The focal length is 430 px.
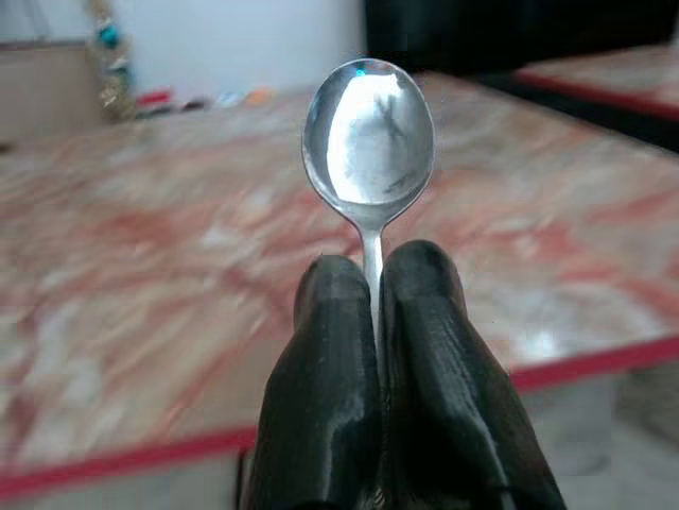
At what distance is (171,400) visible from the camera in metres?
0.229

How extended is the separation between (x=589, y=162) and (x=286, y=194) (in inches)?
13.32

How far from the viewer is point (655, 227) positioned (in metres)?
0.329

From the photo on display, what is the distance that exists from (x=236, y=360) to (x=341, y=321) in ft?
0.641

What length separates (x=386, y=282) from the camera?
0.094 m

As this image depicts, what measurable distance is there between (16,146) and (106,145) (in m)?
0.251

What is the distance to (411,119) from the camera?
124 mm

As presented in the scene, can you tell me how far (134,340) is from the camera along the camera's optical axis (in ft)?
0.906

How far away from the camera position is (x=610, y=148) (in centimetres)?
49.5

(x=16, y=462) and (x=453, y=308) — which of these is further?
(x=16, y=462)

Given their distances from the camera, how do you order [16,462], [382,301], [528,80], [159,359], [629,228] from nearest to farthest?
[382,301] → [16,462] → [159,359] → [629,228] → [528,80]

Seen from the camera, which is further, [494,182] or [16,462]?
[494,182]

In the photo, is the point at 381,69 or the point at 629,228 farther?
the point at 629,228

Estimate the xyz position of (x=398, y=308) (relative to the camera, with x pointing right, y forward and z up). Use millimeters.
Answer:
(11, 78, -10)

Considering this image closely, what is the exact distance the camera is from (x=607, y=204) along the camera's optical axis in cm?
37.3

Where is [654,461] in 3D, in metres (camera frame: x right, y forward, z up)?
(0.669, 0.896, -0.447)

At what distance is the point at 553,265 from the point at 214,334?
236 mm

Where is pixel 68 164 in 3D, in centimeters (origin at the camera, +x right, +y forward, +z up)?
(-50.3, 78.2, 16.3)

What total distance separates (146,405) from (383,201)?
185 millimetres

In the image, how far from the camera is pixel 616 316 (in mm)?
244

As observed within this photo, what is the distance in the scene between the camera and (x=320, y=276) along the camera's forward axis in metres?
0.092

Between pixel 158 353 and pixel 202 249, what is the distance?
135mm

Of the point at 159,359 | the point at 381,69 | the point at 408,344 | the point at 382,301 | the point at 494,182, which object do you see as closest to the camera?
the point at 408,344
